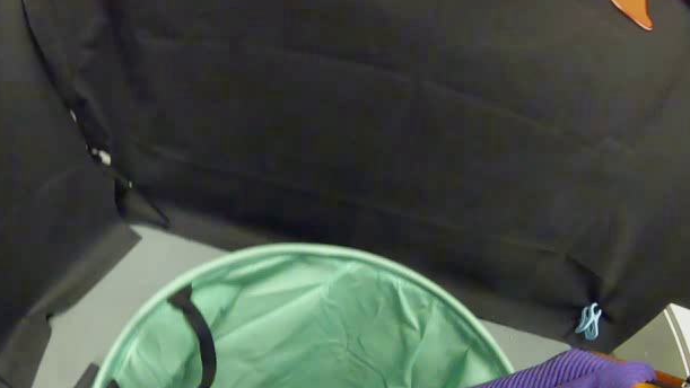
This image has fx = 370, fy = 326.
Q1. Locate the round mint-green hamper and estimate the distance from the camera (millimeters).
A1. (311, 316), 356 mm

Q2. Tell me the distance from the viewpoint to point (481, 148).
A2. 677 mm

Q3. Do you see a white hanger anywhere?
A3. nope

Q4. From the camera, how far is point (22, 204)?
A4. 512 mm

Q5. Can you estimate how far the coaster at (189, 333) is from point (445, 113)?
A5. coaster not visible

